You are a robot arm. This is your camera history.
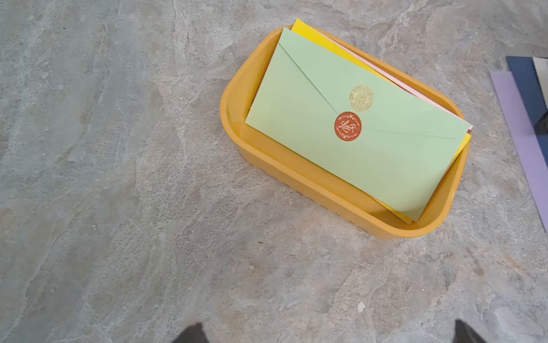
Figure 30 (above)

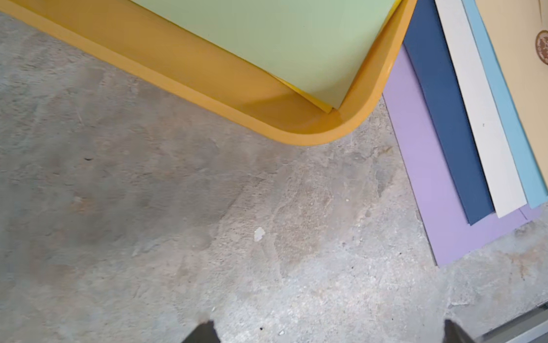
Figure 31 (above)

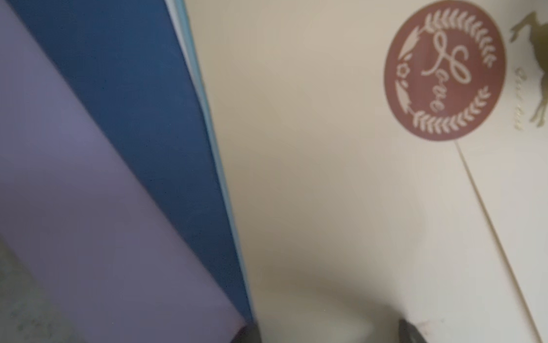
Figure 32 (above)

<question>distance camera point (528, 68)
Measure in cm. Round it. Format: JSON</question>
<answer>{"result_cm": 7}</answer>
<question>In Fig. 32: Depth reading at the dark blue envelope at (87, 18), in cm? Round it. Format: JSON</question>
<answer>{"result_cm": 8}</answer>
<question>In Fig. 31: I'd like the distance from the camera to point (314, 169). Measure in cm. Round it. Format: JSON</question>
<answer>{"result_cm": 24}</answer>
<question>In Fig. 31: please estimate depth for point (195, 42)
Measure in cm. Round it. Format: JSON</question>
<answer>{"result_cm": 23}</answer>
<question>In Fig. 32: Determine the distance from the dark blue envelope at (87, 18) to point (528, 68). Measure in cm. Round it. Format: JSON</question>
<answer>{"result_cm": 11}</answer>
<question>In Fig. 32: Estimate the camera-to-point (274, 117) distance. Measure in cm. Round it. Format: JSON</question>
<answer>{"result_cm": 8}</answer>
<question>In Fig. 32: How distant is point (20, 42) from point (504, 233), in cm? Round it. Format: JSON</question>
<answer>{"result_cm": 13}</answer>
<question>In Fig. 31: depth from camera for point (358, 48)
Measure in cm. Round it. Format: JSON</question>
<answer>{"result_cm": 21}</answer>
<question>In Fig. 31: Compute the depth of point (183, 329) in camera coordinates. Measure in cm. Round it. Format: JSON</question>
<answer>{"result_cm": 23}</answer>
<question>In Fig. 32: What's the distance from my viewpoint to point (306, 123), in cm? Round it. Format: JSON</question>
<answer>{"result_cm": 8}</answer>
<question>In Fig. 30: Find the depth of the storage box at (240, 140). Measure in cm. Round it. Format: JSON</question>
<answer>{"result_cm": 32}</answer>
